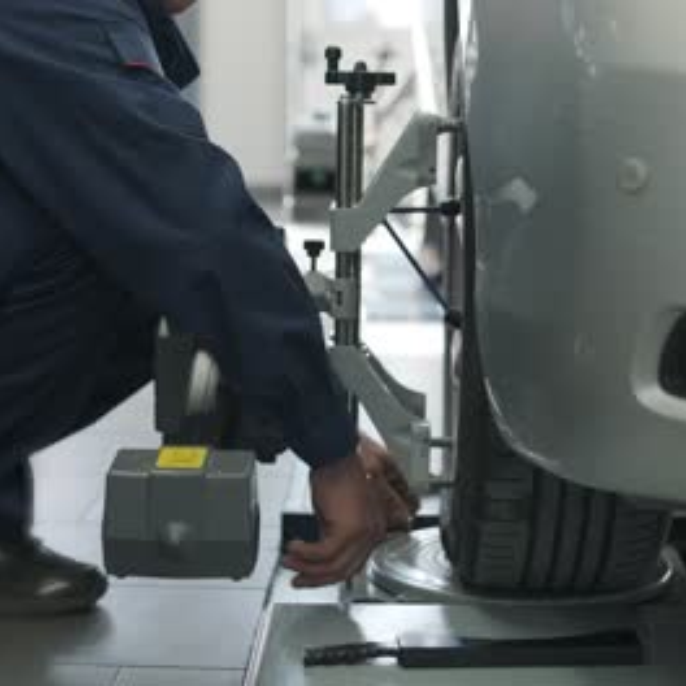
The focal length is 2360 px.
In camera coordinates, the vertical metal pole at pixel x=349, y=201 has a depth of 2.514 m.
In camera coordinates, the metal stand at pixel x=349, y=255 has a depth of 2.511 m.
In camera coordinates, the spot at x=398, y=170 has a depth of 2.429 m.
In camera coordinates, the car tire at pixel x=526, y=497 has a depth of 2.381 m.
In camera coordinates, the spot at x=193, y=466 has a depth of 2.158 m.
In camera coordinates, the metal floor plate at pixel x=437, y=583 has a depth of 2.598 m.
